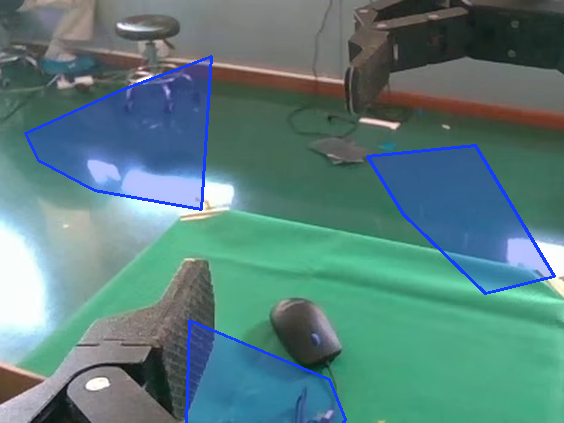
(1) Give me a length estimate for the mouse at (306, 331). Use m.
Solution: ~0.094 m
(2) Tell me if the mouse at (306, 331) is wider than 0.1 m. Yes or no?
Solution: No
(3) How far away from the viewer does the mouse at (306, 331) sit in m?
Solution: ~0.696 m
